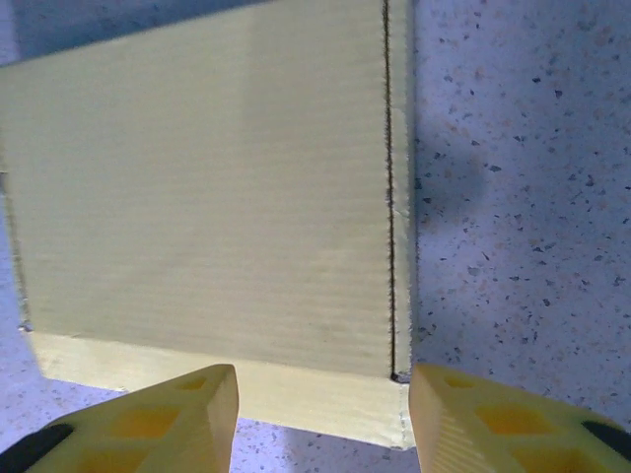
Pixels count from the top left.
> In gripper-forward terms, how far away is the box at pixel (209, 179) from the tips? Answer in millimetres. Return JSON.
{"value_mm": 75}
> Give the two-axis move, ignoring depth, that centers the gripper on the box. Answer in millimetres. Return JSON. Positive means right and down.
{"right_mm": -43, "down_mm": -27}
